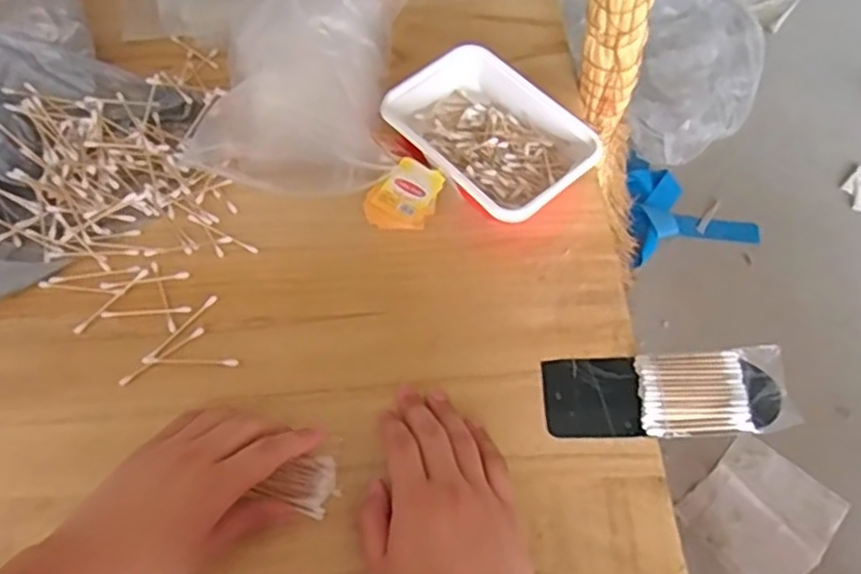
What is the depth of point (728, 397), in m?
0.504
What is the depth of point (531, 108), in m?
0.588
